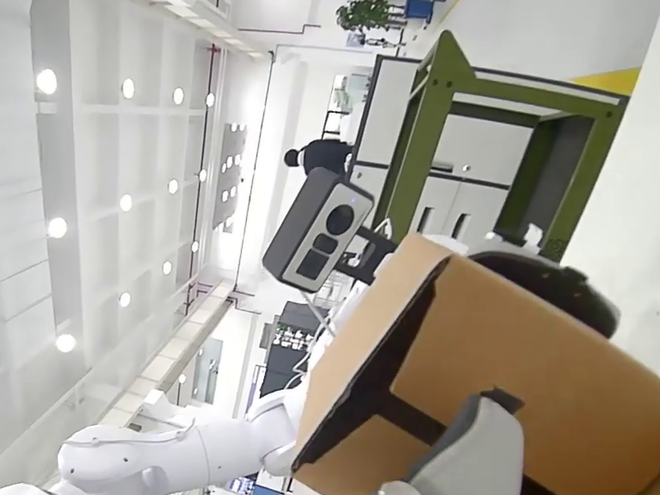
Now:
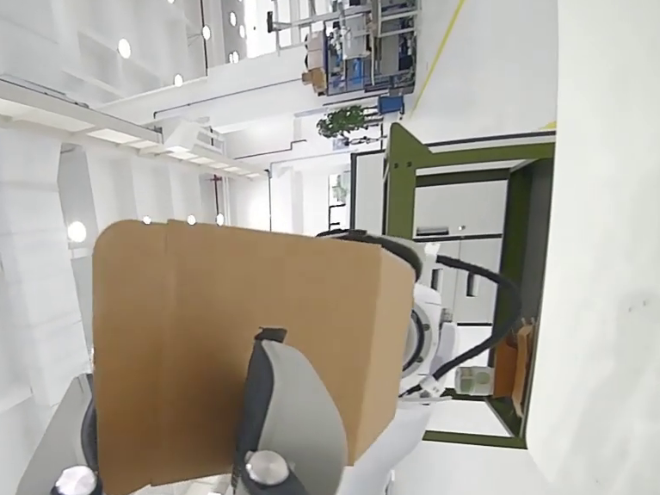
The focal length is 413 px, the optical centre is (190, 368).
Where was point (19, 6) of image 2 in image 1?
out of view
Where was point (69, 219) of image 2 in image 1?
[39, 64]
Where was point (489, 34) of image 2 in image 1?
out of view
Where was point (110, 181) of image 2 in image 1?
[93, 26]
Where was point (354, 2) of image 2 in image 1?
out of view
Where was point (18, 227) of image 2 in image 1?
out of view
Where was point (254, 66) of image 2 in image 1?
out of view
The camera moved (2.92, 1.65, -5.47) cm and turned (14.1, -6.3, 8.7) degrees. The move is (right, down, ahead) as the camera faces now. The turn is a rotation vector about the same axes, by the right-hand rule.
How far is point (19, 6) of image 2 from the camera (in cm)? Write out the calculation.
Match in image 1: out of view, so can't triangulate
Depth by eye ~ 393.7 cm
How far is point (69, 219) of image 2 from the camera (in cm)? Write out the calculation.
Match in image 1: (39, 64)
Lens distortion: too large to triangulate
Depth by eye ~ 511.4 cm
